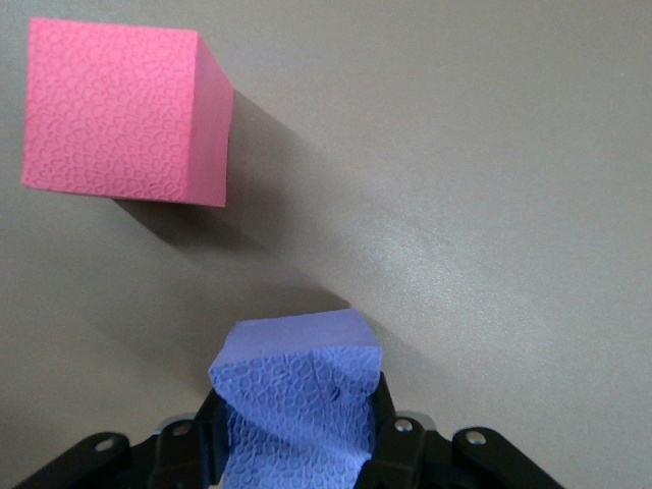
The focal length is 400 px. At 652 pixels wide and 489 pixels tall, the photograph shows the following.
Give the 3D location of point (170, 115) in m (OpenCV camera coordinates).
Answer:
(-0.055, -0.046, 0.137)

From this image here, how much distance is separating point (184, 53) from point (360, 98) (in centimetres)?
8.8

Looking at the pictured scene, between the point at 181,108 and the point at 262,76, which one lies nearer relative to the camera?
the point at 181,108

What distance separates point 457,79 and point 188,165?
138mm

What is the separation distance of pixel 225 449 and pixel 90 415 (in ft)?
0.370

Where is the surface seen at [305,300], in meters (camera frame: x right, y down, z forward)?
(-0.012, 0.027, 0.199)

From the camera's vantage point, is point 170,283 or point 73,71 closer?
point 73,71

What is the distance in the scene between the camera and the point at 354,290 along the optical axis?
19.9cm

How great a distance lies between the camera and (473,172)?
0.197 m

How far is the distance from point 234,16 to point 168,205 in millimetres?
99

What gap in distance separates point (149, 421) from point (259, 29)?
206mm

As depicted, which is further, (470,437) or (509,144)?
(509,144)

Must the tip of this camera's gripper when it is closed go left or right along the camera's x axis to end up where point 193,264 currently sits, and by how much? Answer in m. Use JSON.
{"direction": "left", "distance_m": 0.057}

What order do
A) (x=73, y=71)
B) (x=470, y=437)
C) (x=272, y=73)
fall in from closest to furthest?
(x=470, y=437) → (x=73, y=71) → (x=272, y=73)

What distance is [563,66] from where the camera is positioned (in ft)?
0.641

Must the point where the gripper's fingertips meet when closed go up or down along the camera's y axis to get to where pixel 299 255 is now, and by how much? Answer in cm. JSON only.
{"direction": "up", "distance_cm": 5.5}

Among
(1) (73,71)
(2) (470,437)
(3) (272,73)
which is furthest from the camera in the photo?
(3) (272,73)

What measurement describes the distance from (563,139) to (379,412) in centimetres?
16.5

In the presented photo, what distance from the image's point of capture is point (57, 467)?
0.097 m

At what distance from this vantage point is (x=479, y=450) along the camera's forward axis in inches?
3.96

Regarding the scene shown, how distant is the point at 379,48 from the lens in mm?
194

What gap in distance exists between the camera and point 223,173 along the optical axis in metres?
0.189

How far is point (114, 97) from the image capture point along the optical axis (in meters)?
0.137

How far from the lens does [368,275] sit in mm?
199

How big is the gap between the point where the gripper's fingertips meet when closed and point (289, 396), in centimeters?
3.5

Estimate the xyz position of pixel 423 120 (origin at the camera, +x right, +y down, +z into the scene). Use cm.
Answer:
(4.7, -6.2, 19.6)

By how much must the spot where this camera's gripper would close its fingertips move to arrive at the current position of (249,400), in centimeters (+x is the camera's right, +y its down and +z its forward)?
(-1.5, -0.9, -3.4)
